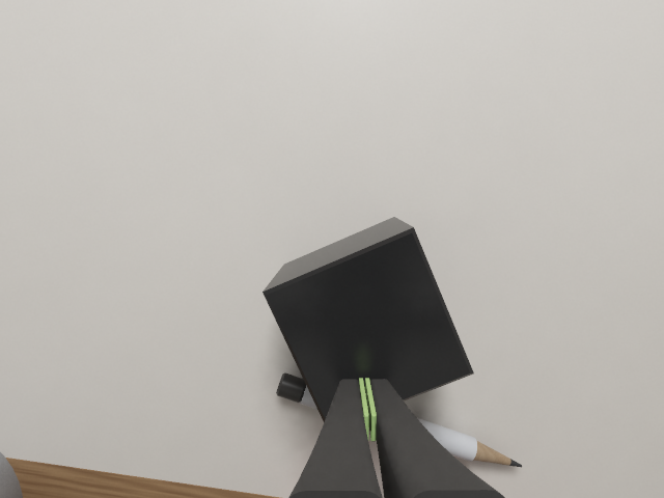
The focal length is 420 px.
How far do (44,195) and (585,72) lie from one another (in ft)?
0.77

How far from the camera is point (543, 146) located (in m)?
0.17

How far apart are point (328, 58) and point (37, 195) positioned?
0.14 metres

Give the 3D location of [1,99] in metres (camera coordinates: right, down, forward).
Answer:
(-0.140, -0.064, 0.177)

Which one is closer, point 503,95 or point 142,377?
point 503,95

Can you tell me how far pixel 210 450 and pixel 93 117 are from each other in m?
0.16

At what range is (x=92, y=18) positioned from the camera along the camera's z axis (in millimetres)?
172

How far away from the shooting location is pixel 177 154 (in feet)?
0.59

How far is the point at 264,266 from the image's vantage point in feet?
0.61

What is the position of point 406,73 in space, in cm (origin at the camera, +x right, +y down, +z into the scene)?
(3.0, -7.2, 17.1)

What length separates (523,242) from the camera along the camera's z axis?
0.591 feet

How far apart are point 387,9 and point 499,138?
0.228 ft

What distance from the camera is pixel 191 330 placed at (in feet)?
0.62

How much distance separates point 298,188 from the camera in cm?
17.9

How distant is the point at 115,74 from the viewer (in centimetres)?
17.5

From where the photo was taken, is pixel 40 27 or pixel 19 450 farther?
pixel 19 450

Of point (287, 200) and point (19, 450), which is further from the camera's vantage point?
point (19, 450)
